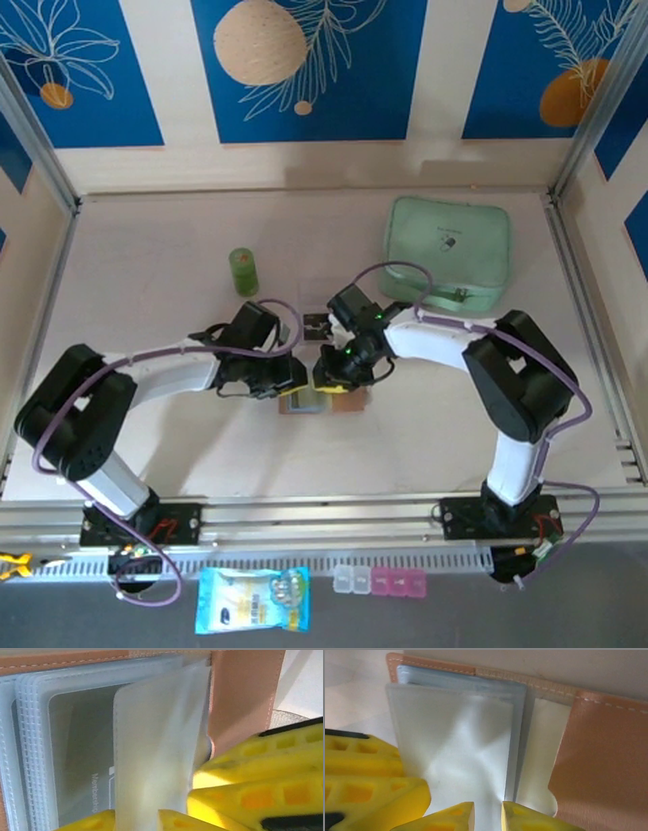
Query: how far to the dark credit card at [79, 755] from the fingertips
Result: approximately 3.1 cm
Query: Please report the left/right offset of the frosted sleeve at [155, 741] from the gripper.
Result: right by 0.6 cm
Query: What forward distance along the gripper's pointing direction separates the fingertips from the frosted sleeve at [155, 741]?
Result: approximately 1.6 cm
